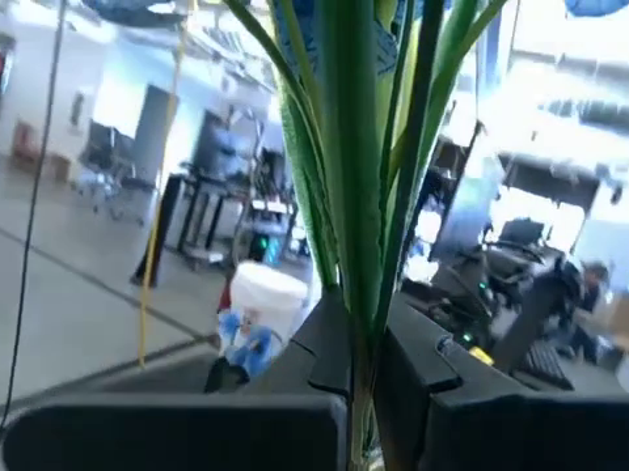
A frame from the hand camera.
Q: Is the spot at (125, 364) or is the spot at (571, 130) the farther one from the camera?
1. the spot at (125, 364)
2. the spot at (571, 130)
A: 2
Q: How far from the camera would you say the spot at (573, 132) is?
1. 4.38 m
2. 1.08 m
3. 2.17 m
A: 1
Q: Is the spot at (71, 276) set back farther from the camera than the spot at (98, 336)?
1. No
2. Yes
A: 2
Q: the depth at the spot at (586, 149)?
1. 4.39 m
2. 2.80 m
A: 1
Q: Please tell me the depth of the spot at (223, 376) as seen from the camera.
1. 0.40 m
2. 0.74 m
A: 2
